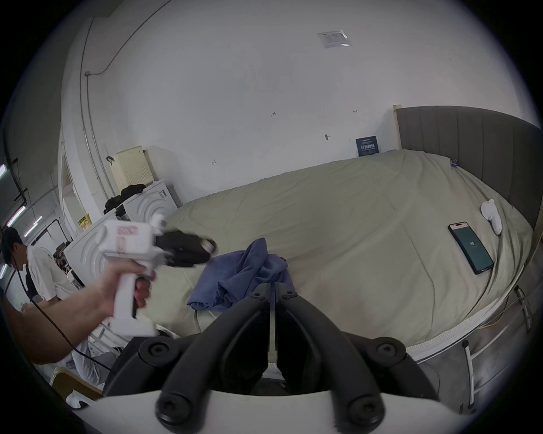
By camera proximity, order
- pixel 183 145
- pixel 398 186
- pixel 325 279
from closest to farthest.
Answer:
1. pixel 325 279
2. pixel 398 186
3. pixel 183 145

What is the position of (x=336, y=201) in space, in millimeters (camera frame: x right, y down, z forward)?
(231, -54, 542)

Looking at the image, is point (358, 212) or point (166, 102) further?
point (166, 102)

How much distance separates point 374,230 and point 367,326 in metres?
0.247

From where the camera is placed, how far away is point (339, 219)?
0.450 metres

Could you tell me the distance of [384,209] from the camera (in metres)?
0.405

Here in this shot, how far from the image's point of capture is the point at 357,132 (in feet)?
3.279

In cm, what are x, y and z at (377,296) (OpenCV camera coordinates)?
(18.5, 14.0, 22.1)

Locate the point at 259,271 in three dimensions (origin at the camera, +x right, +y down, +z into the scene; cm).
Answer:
(-2.5, 11.3, 31.8)

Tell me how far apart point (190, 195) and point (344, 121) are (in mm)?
1602

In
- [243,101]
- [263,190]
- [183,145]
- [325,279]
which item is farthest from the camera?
[183,145]

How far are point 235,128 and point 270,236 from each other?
3.501ft

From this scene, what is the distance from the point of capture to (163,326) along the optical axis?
300 millimetres

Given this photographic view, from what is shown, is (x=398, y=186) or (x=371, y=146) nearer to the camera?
(x=398, y=186)

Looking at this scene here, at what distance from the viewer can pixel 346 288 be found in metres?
0.262

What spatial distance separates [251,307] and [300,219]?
1.516 feet

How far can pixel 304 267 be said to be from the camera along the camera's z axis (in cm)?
34.5

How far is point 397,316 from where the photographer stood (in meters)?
0.173

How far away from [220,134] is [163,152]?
0.753 meters

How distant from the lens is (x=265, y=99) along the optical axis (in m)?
1.011

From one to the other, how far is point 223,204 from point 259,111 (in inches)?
30.25

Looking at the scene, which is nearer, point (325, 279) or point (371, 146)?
point (325, 279)

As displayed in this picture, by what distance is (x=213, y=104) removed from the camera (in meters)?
1.077
